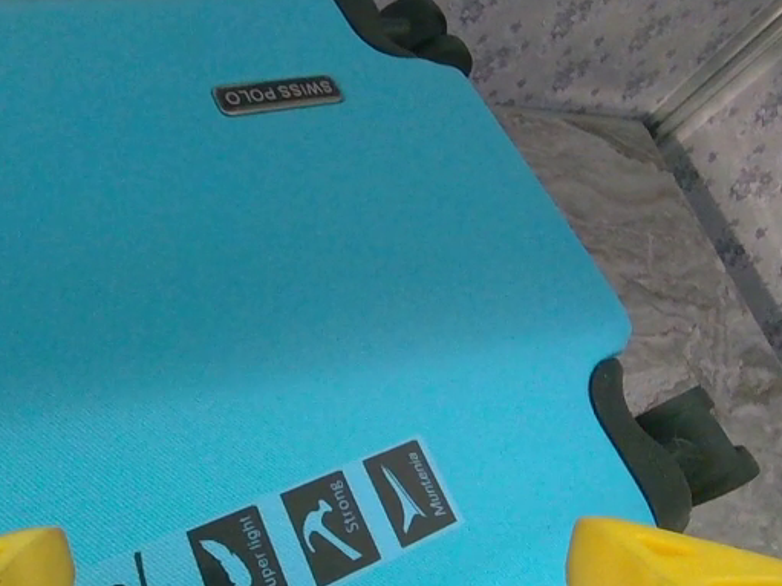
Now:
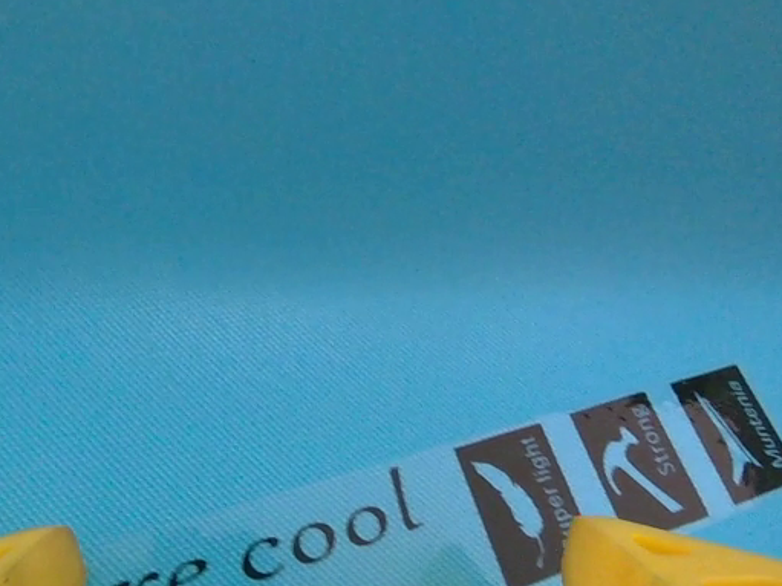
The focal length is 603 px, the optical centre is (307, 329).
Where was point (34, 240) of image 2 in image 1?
out of view
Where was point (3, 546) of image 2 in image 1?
on the gripper
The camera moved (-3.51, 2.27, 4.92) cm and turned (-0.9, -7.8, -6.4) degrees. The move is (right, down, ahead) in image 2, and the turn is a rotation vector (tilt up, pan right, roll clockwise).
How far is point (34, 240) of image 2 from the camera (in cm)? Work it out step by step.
Match in image 1: out of view, so can't triangulate
Depth ≈ 11.4 cm
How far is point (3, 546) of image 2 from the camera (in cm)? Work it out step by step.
Match in image 1: it moves with the camera, so can't triangulate
Depth ≈ 8.2 cm
